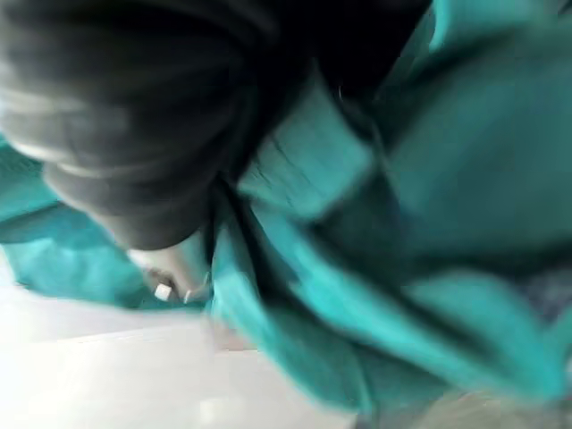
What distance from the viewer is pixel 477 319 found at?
0.067 m

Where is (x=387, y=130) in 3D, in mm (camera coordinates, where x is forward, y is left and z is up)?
(64, -26, 22)

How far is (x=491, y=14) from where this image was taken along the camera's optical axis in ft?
0.200

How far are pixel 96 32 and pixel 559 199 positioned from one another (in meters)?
0.116

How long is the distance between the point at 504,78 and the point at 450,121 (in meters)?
0.013

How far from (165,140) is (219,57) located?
0.025 meters

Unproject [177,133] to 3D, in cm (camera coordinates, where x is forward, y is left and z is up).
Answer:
(6.7, 2.2, 2.2)

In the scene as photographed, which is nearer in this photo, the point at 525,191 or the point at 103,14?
the point at 103,14

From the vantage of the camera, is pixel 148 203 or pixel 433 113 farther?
pixel 148 203

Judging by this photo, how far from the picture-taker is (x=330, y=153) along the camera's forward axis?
65 mm

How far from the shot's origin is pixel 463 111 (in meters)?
0.062

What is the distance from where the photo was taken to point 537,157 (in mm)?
73

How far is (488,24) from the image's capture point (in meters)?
0.061

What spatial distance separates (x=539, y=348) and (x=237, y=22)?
0.108 m

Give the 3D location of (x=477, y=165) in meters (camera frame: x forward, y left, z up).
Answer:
(0.079, -0.058, 0.017)

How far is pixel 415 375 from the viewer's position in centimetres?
7.9

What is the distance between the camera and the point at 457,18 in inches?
2.47

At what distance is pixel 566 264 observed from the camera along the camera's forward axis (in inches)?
2.64
